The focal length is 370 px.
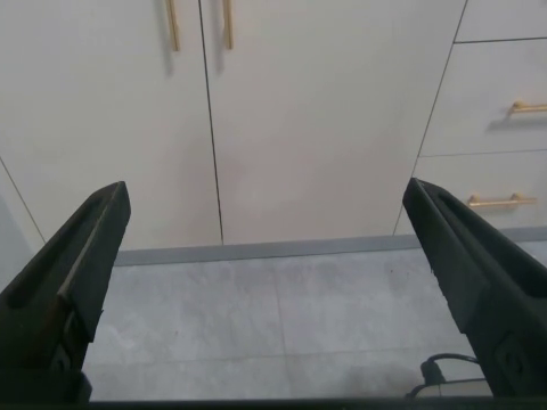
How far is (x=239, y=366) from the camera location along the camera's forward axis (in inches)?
31.98

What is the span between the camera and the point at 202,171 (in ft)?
2.502

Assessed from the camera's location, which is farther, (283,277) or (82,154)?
(283,277)

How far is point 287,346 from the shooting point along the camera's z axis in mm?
852

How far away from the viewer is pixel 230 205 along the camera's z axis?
0.838 meters

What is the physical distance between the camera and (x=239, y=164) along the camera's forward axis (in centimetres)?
76.5

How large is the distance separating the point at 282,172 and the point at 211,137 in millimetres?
171

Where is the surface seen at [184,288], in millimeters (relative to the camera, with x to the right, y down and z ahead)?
(-235, 219, 958)

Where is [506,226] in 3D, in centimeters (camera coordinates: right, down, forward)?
(60.3, 5.5, 101.4)

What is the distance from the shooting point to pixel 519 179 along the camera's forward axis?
907 mm

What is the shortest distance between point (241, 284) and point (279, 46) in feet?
1.962

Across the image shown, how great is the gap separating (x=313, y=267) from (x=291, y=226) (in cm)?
17.7

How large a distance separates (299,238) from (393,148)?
30.9 cm

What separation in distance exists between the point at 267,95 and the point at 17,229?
61.3 cm

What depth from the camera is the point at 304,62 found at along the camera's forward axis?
0.639m

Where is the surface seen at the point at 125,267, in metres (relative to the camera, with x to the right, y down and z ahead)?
(-0.407, 0.171, 0.995)

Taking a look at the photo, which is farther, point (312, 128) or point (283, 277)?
point (283, 277)

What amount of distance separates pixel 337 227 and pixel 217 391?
46.2cm

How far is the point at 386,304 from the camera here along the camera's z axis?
37.09 inches

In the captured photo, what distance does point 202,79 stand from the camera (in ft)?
2.076

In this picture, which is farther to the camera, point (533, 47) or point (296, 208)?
point (296, 208)
